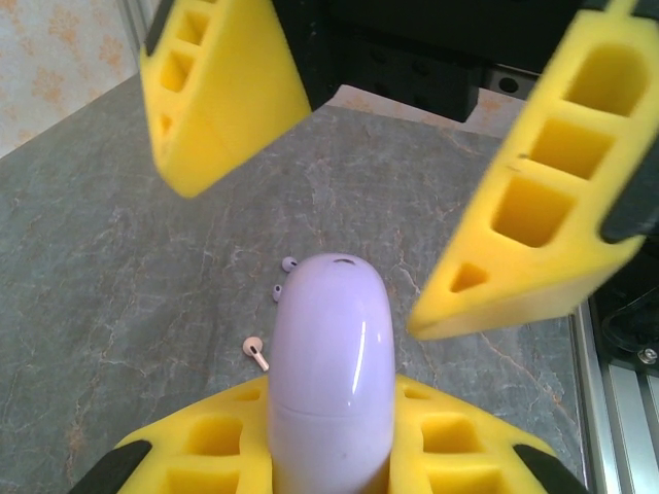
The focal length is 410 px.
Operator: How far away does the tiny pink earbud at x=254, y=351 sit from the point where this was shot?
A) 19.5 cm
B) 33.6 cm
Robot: B
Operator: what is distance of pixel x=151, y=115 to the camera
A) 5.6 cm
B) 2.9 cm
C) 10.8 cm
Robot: C
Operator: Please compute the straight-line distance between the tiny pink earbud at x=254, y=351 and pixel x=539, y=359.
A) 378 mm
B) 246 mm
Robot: B
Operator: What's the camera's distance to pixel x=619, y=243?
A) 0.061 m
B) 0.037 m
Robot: A
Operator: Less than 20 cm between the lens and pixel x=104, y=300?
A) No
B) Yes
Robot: A
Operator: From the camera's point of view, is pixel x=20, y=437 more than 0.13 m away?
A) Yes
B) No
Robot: A
